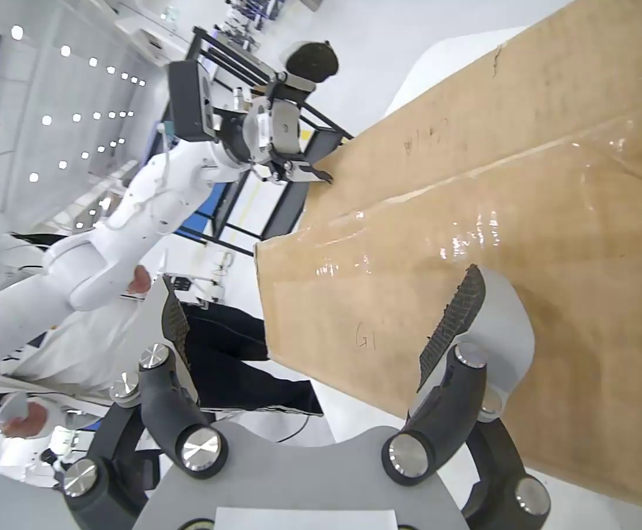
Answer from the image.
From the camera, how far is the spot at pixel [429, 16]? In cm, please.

161.4 centimetres

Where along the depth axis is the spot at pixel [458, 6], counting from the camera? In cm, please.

142.0 centimetres

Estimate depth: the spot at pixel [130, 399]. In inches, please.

3.0 inches

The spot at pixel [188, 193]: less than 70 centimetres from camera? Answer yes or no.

Yes

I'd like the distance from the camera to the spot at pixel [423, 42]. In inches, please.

62.3 inches

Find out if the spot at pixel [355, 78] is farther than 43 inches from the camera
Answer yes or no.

Yes

